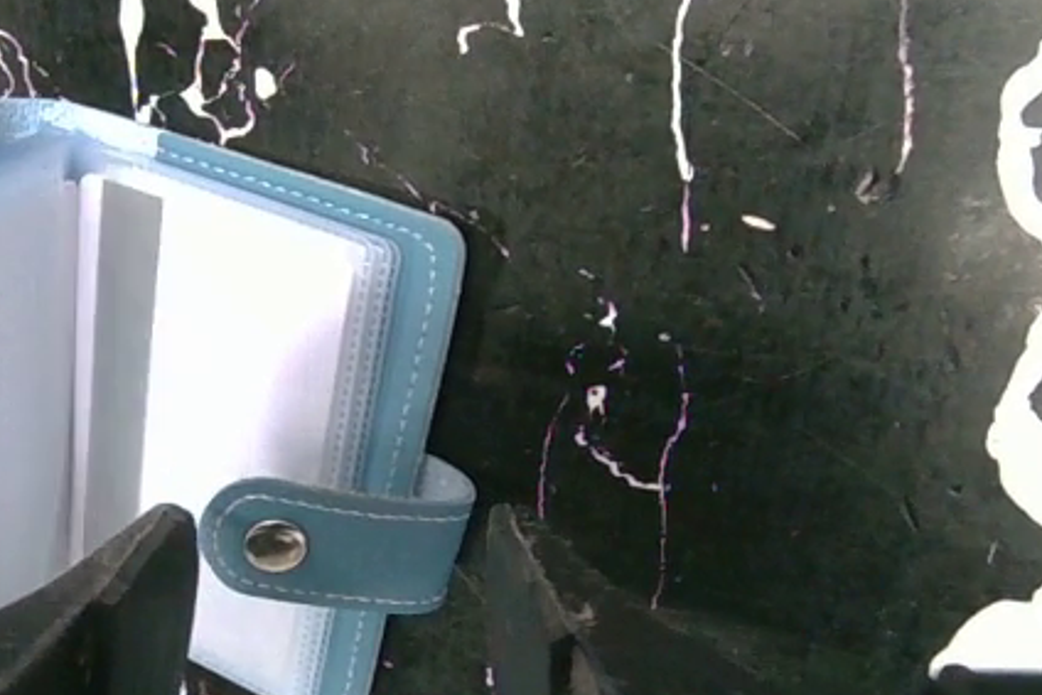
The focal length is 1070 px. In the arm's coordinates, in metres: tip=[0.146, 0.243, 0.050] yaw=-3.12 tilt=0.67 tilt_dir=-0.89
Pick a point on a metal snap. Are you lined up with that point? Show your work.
Metal snap: pixel (276, 541)
Spot straight below the gripper: (381, 487)
Error right in the image ≈ -0.012 m
Error up in the image ≈ -0.006 m
Image right, in the arm's axes = (cos(yaw), sin(yaw)) = (cos(-3.12), sin(-3.12)) = (-1.000, -0.022)
Image up, in the arm's axes = (-sin(yaw), cos(yaw)) = (0.022, -1.000)
Move = error right · image right + error up · image up = -0.012 · (-1.000, -0.022) + (-0.006) · (0.022, -1.000) = (0.012, 0.006) m
New position = tip + move = (0.146, 0.243) + (0.012, 0.006) = (0.158, 0.249) m
Length of the move = √(0.012² + 0.006²) = 0.013 m
Lined up (within 0.02 m)? 0.013 < 0.02, so yes
